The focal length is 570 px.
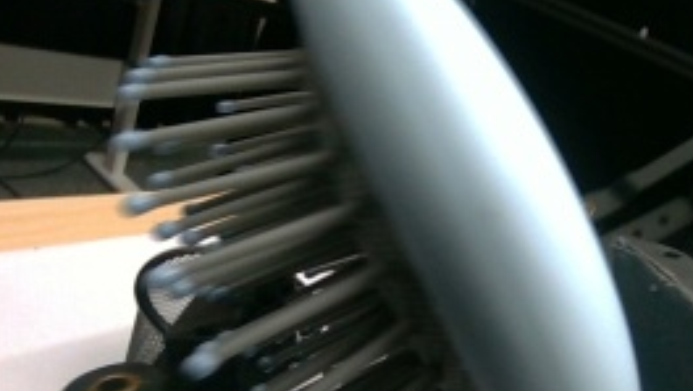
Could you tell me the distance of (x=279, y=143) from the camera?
0.263 feet

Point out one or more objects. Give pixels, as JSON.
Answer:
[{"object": "bristles", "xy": [279, 321]}]

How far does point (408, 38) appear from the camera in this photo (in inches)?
3.06

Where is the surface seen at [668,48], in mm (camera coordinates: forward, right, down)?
(1162, 679, -311)

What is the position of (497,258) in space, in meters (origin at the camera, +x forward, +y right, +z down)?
(0.075, 0.021, 0.009)

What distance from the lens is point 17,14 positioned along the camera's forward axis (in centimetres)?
157.9

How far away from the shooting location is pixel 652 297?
8.9 centimetres

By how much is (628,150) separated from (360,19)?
1316mm

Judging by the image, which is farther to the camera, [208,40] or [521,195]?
[208,40]

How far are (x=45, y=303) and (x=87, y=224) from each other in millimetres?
135

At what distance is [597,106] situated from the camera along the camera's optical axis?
1.283m

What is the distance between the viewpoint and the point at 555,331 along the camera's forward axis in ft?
0.248

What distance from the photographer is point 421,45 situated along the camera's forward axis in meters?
0.077

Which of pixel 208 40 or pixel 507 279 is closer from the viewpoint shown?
pixel 507 279

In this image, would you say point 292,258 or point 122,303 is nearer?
point 292,258

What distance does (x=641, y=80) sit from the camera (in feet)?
3.964

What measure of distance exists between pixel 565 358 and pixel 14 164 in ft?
6.500
